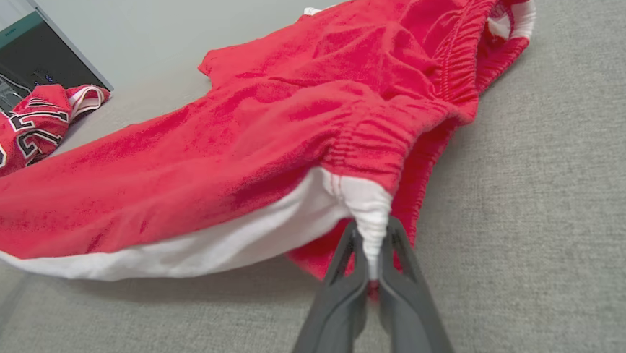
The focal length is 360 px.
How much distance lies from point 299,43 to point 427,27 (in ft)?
0.314

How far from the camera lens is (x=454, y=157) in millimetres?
154

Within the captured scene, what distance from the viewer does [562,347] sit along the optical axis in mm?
92

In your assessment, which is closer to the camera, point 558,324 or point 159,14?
point 558,324

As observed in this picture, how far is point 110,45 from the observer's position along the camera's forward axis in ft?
3.247

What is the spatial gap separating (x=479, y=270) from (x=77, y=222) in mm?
194

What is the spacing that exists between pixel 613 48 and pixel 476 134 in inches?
3.34

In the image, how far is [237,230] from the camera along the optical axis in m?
0.131

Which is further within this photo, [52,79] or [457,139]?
[52,79]

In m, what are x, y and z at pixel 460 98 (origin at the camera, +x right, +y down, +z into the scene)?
(0.067, -0.036, 0.158)

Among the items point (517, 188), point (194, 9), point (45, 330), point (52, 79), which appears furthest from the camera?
point (52, 79)

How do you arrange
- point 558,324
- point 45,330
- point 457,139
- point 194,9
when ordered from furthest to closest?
point 194,9, point 45,330, point 457,139, point 558,324

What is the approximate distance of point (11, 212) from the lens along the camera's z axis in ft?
0.708

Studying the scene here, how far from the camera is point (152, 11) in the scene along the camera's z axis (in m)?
0.869

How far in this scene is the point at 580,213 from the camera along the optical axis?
11.2 centimetres

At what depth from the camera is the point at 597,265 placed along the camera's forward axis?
10.0 cm

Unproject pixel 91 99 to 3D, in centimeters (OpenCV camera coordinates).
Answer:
(-30.1, -10.4, 53.9)

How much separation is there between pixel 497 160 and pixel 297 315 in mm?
105

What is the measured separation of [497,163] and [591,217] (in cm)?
4.2

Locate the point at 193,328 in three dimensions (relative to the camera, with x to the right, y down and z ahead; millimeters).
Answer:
(-53, 68, 165)

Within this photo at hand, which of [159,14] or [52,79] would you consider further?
[52,79]

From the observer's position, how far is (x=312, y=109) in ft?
0.430

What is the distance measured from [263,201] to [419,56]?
0.109 m
